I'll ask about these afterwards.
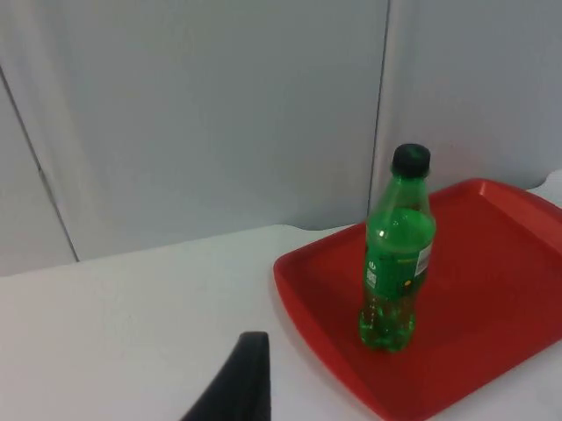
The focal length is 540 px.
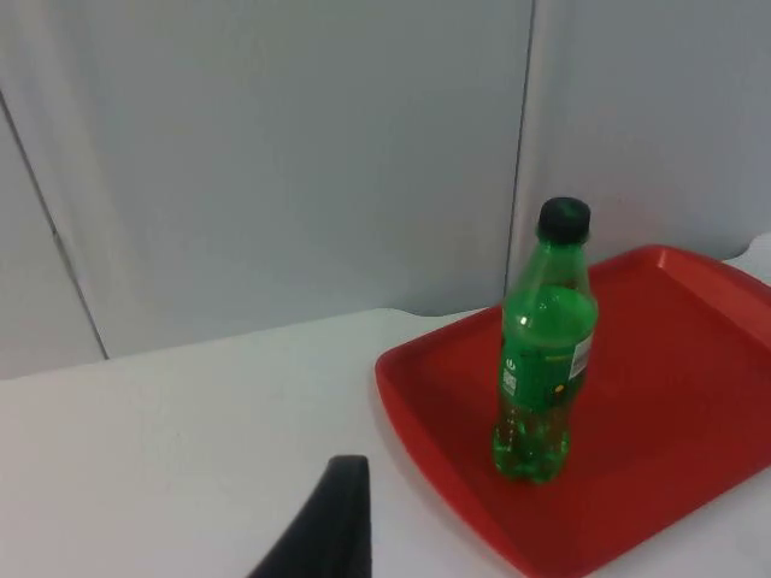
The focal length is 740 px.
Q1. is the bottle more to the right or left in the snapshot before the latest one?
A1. right

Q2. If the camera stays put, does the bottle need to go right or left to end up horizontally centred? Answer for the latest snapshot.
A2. left

